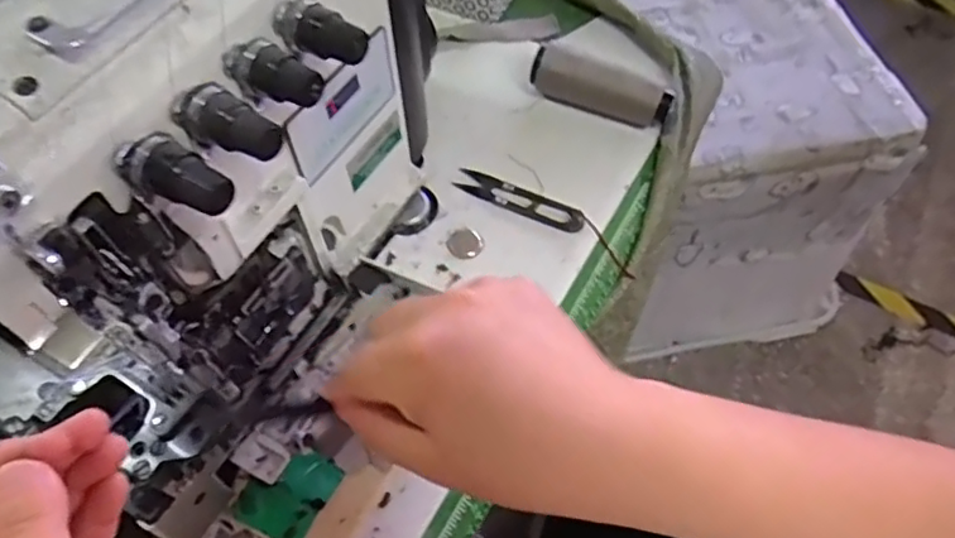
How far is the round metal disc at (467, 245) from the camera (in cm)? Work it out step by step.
Edges: (445, 244), (484, 244)
Physical size ≈ 2.8 cm
Apparent size = 484 - 445 = 39 px
Focal length ≈ 700 px
Distance from the camera = focal length × physical size / apparent size = 700 × 2.8 / 39 = 50.3 cm
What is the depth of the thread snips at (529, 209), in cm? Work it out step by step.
Edges: (460, 170), (586, 219)
Physical size ≈ 9.9 cm
Apparent size = √((586 - 460)² + (219 - 170)²) = 135 px
Distance from the camera = focal length × physical size / apparent size = 700 × 9.9 / 135 = 51.3 cm
